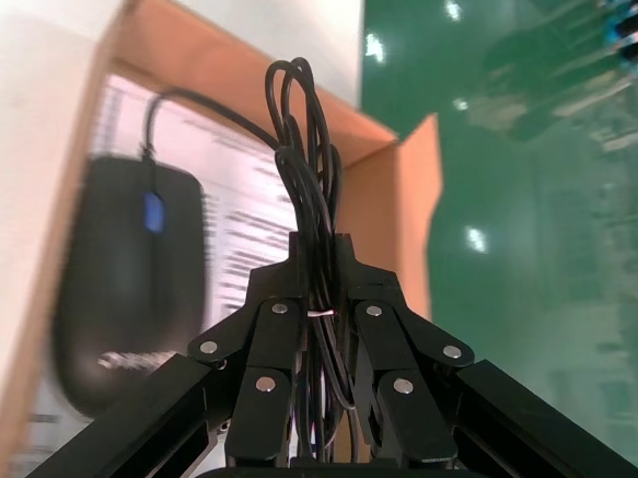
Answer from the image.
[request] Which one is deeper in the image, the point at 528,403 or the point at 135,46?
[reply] point at 135,46
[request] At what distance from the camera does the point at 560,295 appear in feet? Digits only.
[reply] 7.2
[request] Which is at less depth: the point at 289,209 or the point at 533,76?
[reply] point at 289,209
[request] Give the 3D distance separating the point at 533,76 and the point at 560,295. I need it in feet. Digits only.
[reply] 3.9
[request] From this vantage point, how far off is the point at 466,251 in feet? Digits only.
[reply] 6.0
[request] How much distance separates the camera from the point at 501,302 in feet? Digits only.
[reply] 6.2
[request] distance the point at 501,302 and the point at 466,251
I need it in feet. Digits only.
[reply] 0.9
